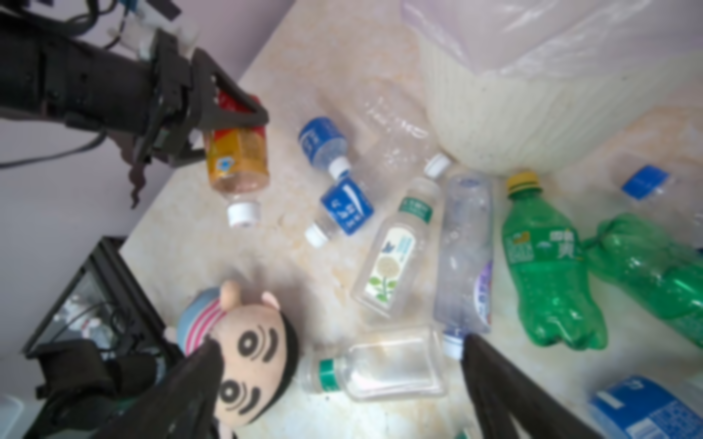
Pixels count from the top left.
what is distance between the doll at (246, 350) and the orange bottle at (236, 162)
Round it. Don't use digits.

nineteen centimetres

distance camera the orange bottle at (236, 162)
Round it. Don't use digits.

twenty-four centimetres

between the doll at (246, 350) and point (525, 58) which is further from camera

the doll at (246, 350)

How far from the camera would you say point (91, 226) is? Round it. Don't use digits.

fifty-one centimetres

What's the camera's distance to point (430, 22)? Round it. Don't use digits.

fifteen centimetres

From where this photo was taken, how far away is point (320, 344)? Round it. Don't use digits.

thirty-three centimetres

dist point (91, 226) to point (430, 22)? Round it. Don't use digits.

sixty-nine centimetres

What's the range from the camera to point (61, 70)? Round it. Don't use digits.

sixteen centimetres

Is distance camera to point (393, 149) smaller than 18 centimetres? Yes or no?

no

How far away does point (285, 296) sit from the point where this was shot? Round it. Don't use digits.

thirty-six centimetres

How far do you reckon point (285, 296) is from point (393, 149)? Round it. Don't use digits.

twenty-six centimetres

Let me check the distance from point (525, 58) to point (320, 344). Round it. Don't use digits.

thirty-four centimetres

